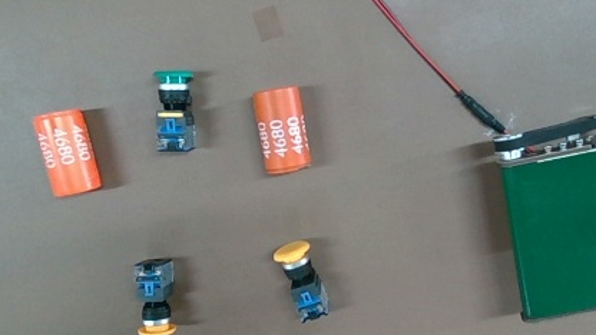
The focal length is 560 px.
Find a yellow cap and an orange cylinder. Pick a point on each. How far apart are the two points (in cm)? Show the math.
Yellow cap: pixel (291, 252), depth ≈ 55.9 cm
Orange cylinder: pixel (62, 132), depth ≈ 53.3 cm
Difference across the image ≈ 24.9 cm
Depth difference = 55.9 - 53.3 = 2.6 cm
Total distance = √(difference across the image² + depth difference²) = √(24.9² + 2.6²) = 25.0 cm
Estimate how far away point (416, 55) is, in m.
0.548
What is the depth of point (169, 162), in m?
0.577
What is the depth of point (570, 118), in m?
0.555
